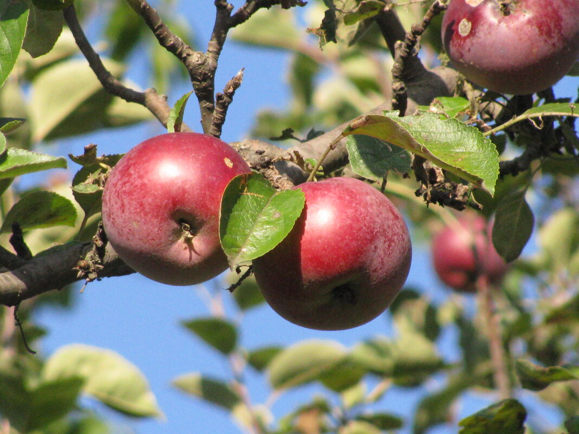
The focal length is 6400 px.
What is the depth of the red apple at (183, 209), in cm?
280.8
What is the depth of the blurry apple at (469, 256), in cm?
552.8
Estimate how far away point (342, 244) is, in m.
2.815
